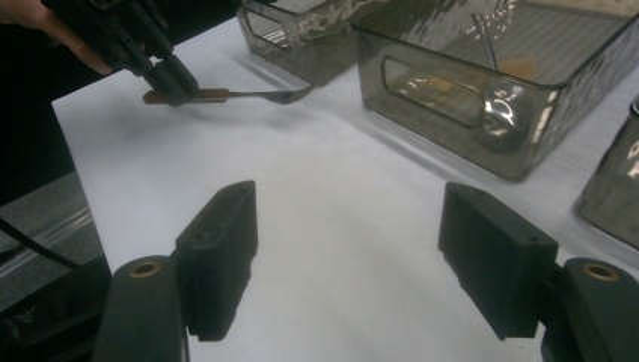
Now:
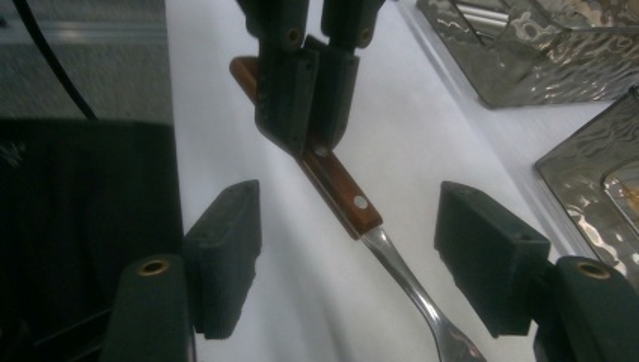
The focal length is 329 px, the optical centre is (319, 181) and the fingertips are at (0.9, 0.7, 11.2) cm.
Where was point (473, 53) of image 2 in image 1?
[290, 59]
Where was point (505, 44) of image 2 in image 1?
[295, 46]
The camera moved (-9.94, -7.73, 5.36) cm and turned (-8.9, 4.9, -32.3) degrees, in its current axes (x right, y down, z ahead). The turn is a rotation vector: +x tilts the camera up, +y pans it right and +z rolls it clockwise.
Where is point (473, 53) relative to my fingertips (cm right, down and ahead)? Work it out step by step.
Match in image 1: (290, 59)
Lens distortion: small
Corrected for the turn = (290, 59) rotated by (8.9, -4.9, 32.3) degrees = (350, -5)
Shift in x = 350 - 473 = -123 px
Pixels from centre = 350 - 319 = 31 px
Depth = (focal length · move right - pixels from centre · move ahead) / shift = (329 · (-9.94) - 31 · 5.36) / (-123) = (-3270.26 - 166.16) / (-123) = -3436.42 / (-123) = 27.9 cm
Right of the camera ≈ 13.3 cm
Down from the camera ≈ -11.0 cm
Offset = (right, down, depth) - fingertips = (13.3, -11.0, 27.9) - (0.9, 0.7, 11.2) = (12.4, -11.7, 16.7) cm
Between the fingers? no
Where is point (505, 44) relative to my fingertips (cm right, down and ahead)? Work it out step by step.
Match in image 1: (295, 46)
Lens distortion: small
Corrected for the turn = (295, 46) rotated by (8.9, -4.9, 32.3) degrees = (362, -15)
Shift in x = 362 - 505 = -143 px
Pixels from centre = 362 - 319 = 43 px
Depth = (focal length · move right - pixels from centre · move ahead) / shift = (329 · (-9.94) - 43 · 5.36) / (-143) = (-3270.26 - 230.48) / (-143) = -3500.74 / (-143) = 24.5 cm
Right of the camera ≈ 14.0 cm
Down from the camera ≈ -10.3 cm
Offset = (right, down, depth) - fingertips = (14.0, -10.3, 24.5) - (0.9, 0.7, 11.2) = (13.1, -11.0, 13.3) cm
Between the fingers? no
